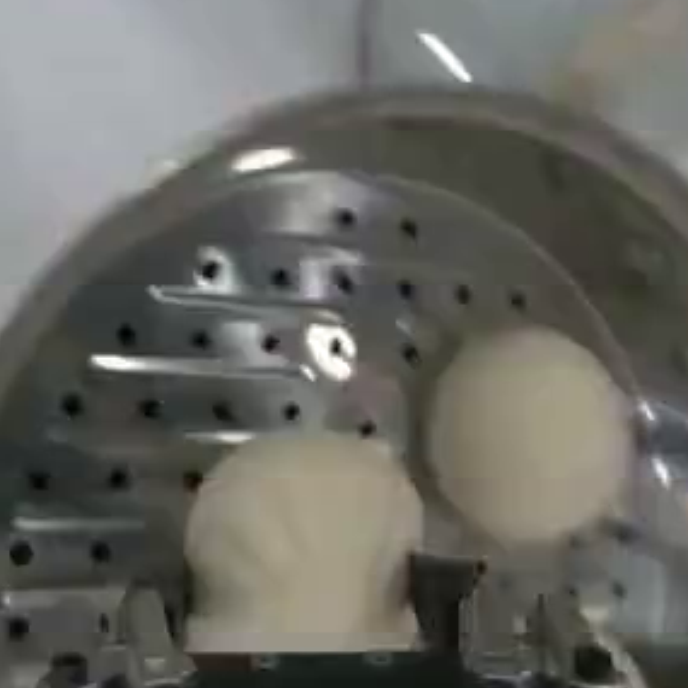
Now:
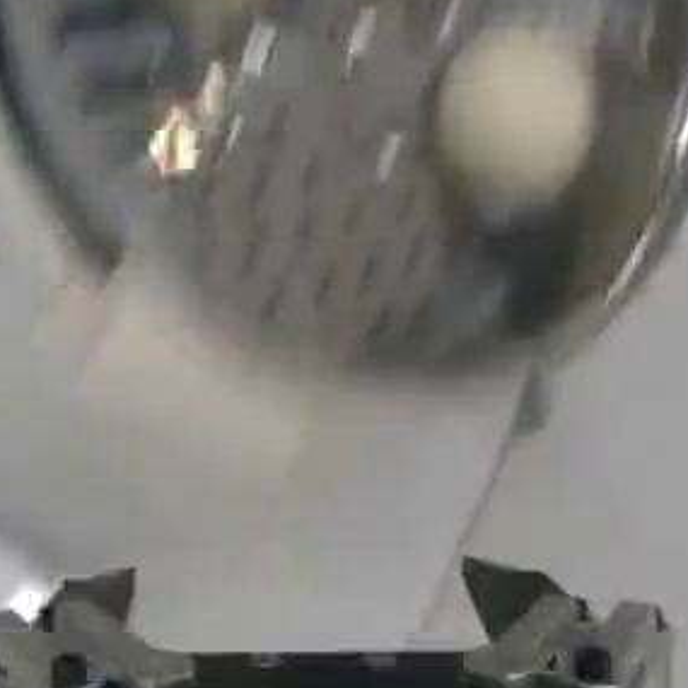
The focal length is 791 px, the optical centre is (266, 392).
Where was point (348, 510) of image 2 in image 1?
out of view
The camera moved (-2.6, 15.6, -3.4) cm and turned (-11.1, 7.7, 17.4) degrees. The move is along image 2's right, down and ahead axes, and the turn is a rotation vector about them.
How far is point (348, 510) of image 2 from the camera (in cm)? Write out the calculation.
In image 1: out of view, so can't triangulate
Depth ≈ 51.4 cm
